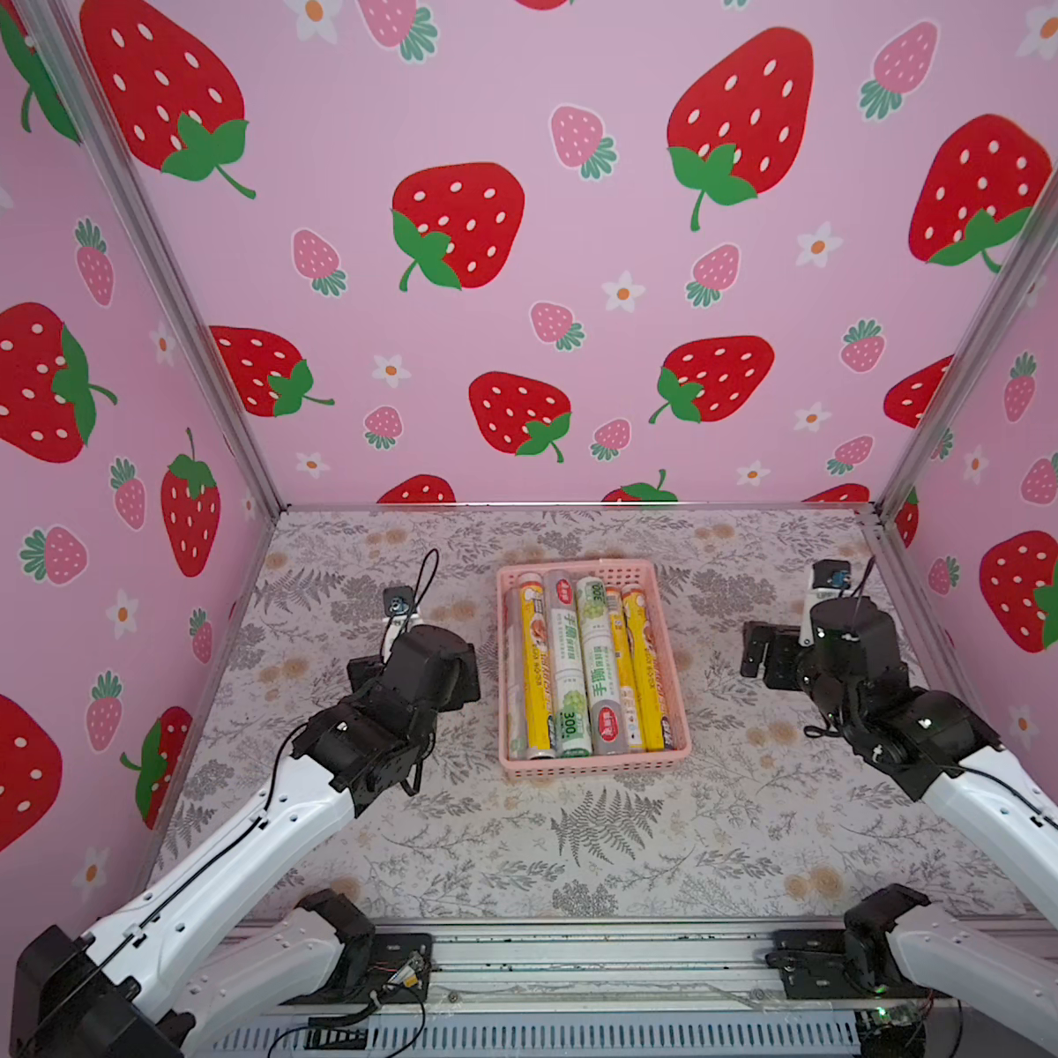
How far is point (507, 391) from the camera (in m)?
1.080
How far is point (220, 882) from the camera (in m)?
0.445
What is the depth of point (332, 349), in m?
1.023
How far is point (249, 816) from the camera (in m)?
0.480
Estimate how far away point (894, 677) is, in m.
0.568
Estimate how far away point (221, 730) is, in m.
0.951
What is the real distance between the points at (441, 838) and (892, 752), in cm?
57.4
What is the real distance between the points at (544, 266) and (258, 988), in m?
0.909
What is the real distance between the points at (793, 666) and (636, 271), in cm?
60.8
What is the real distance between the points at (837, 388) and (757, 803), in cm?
68.1
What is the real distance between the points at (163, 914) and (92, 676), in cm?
48.1
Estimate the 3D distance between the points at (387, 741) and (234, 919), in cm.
16.0
